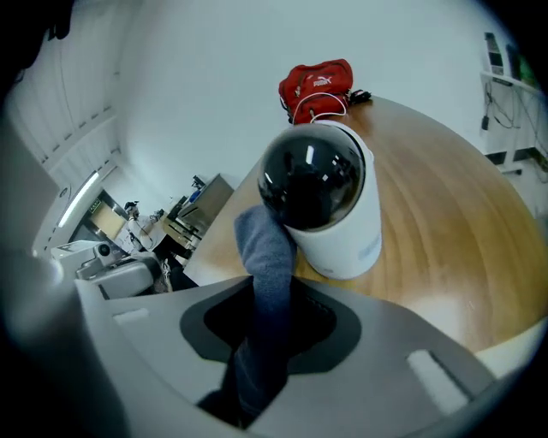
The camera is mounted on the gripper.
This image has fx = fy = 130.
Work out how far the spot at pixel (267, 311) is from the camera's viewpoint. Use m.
Roughly 0.073 m from the viewpoint.
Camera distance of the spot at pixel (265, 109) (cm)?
It's about 77.6 cm away.
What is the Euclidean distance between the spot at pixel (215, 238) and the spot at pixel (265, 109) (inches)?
roughly 37.5 in
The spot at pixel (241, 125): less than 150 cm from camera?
yes
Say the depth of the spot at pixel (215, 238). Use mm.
It's 311 mm away.
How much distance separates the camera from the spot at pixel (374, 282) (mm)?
88 mm from the camera.
